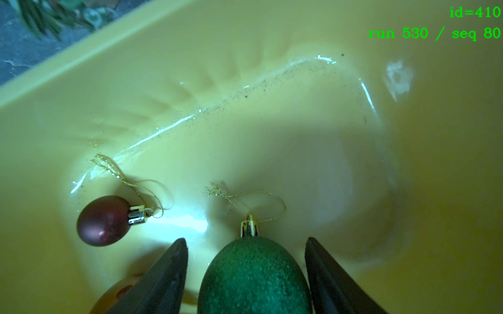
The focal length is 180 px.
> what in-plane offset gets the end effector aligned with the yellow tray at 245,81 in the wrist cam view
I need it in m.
Left: 0.002 metres and up: 0.076 metres.
